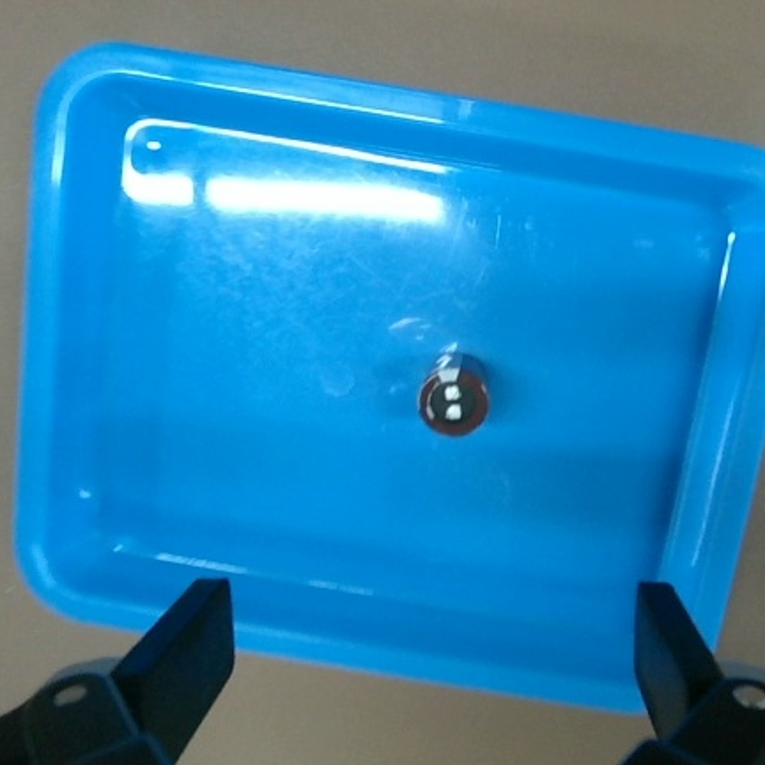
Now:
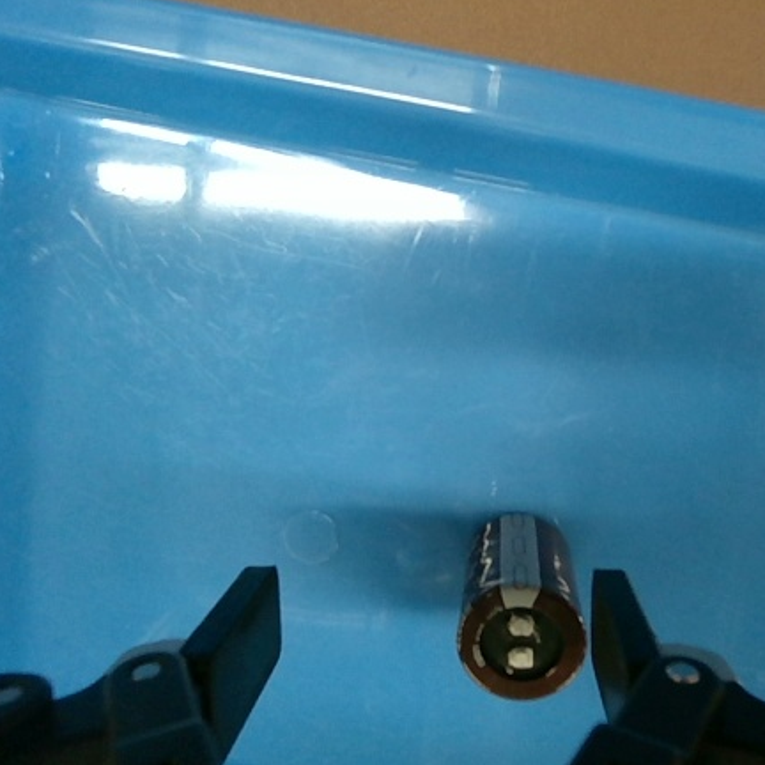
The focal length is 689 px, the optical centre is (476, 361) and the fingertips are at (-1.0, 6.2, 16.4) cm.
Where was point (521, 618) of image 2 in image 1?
[451, 388]
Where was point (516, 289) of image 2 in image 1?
[456, 222]
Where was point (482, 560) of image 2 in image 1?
[432, 369]
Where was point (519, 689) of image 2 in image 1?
[454, 429]
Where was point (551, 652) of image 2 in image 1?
[470, 408]
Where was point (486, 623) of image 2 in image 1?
[432, 392]
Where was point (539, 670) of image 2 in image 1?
[463, 418]
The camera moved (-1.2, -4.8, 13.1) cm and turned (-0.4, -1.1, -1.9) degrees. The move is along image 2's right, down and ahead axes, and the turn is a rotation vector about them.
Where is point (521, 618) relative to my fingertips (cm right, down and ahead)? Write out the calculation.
Match in image 1: (451, 388)
Lens distortion: small
Corrected for the turn = (451, 388) rotated by (0.4, 1.1, 1.9) degrees = (463, 383)
Parallax in y = 383 − 618 = -235 px
Pixels from centre = 383 − 361 = 22 px
Depth = (focal length × move down − pixels from centre × move ahead) ÷ parallax = (689 × (-4.8) − 22 × 13.1) ÷ (-235) = (-3307.2 − 288.2) ÷ (-235) = -3595.4 ÷ (-235) = 15.3 cm
Right of the camera = (x − centre x) × depth ÷ focal length = (521 − 476) × 15.3 ÷ 689 = 1.0 cm
Down from the camera = (y − centre y) × depth ÷ focal length = (618 − 361) × 15.3 ÷ 689 = 5.7 cm
From the fingertips = (right, down, depth) − fingertips = (1.0, 5.7, 15.3) − (-1.0, 6.2, 16.4) = (2.0, -0.5, -1.1) cm
Between the fingers? maybe
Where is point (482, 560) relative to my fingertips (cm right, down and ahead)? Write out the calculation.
Match in image 1: (432, 369)
Lens distortion: small
Corrected for the turn = (432, 369) rotated by (0.4, 1.1, 1.9) degrees = (445, 363)
Parallax in y = 363 − 560 = -197 px
Pixels from centre = 363 − 361 = 2 px
Depth = (focal length × move down − pixels from centre × move ahead) ÷ parallax = (689 × (-4.8) − 2 × 13.1) ÷ (-197) = (-3307.2 − 26.2) ÷ (-197) = -3333.4 ÷ (-197) = 16.9 cm
Right of the camera = (x − centre x) × depth ÷ focal length = (482 − 476) × 16.9 ÷ 689 = 0.1 cm
Down from the camera = (y − centre y) × depth ÷ focal length = (560 − 361) × 16.9 ÷ 689 = 4.9 cm
From the fingertips = (right, down, depth) − fingertips = (0.1, 4.9, 16.9) − (-1.0, 6.2, 16.4) = (1.1, -1.3, 0.5) cm
Between the fingers? maybe
